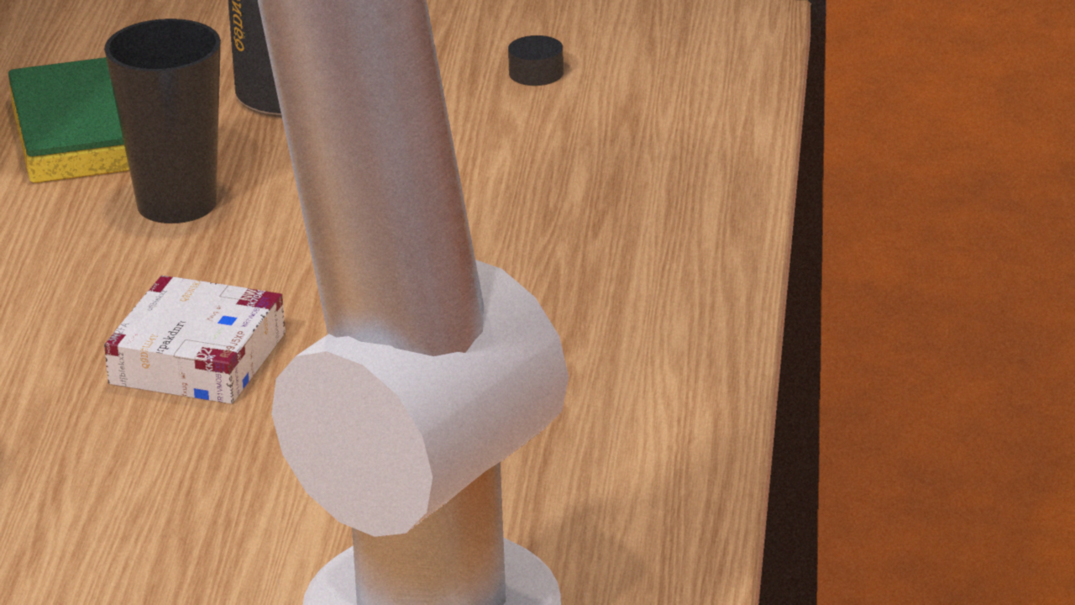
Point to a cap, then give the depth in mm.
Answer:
(536, 60), 2362 mm

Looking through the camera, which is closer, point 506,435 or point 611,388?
point 506,435

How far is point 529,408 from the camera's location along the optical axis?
5.759 ft

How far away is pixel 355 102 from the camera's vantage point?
5.448 ft

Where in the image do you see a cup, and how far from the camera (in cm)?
(168,114), 218.2 cm

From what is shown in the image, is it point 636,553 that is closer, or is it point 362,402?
point 362,402

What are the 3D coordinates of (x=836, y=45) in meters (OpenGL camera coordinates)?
(0.338, 0.291, -4.122)

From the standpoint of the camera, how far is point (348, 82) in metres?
1.656

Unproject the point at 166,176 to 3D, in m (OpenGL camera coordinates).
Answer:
(-0.225, 0.077, -2.208)

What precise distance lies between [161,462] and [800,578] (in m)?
0.828

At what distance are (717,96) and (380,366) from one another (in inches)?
27.47

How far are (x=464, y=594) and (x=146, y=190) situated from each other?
1.719 ft

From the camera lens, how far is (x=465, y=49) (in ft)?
7.940

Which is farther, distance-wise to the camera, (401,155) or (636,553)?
(636,553)

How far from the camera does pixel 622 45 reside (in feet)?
7.934

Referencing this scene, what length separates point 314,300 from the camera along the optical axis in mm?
2146

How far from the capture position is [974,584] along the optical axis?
10.559ft

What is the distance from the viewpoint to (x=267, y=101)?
7.663 ft

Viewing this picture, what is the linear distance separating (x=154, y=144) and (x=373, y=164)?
1.787ft
